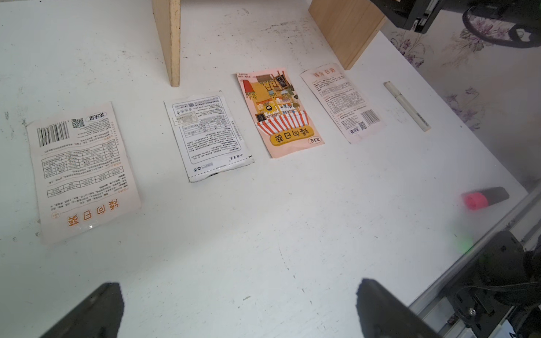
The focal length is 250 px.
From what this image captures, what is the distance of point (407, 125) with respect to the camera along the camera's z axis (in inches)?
21.91

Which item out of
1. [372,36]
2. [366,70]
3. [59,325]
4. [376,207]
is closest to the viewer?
[59,325]

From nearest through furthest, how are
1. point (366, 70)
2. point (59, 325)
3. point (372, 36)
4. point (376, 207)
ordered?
point (59, 325) < point (376, 207) < point (372, 36) < point (366, 70)

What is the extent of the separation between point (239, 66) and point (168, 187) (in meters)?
0.270

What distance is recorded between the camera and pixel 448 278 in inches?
16.97

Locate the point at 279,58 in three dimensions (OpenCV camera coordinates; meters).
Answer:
(0.016, -0.222, 0.522)

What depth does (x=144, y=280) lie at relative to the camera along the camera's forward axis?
0.286 metres

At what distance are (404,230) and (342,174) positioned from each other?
127 mm

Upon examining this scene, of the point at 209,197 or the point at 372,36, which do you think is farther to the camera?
the point at 372,36

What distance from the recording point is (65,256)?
266 mm

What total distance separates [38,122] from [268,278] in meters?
0.380

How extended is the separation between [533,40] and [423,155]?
28.0 cm

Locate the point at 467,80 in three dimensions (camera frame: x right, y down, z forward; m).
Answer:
(0.484, -0.209, 0.667)

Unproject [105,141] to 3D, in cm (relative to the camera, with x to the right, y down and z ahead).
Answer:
(-24.0, -3.7, 33.0)

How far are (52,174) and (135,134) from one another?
0.377 feet

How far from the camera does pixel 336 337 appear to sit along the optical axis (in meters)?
0.338

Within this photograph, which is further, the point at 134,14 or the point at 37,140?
the point at 134,14

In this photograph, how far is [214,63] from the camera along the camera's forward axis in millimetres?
458

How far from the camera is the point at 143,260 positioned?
0.293 meters

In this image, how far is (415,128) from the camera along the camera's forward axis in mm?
560

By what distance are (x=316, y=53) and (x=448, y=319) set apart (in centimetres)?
50.2

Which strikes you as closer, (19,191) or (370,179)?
(19,191)

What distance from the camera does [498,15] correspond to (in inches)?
10.49
